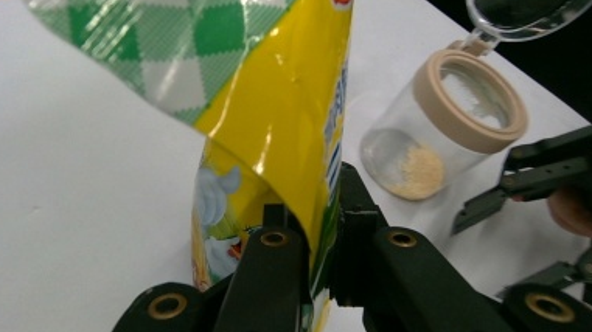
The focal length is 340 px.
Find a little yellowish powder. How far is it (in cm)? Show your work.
Position in the image: (423, 171)
Edge pixels: (400, 165), (441, 185)
Apparent span = sqrt((441 - 400)**2 + (185 - 165)**2) = 46 px
Actual span ~ 3.5 cm
Depth = focal length * actual span / apparent span = 340 * 3.5 / 46 = 25.9 cm
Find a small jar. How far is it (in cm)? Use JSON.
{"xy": [452, 120], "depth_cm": 20.6}
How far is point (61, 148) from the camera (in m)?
0.213
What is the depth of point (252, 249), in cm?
7.2
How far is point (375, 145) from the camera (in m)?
0.272
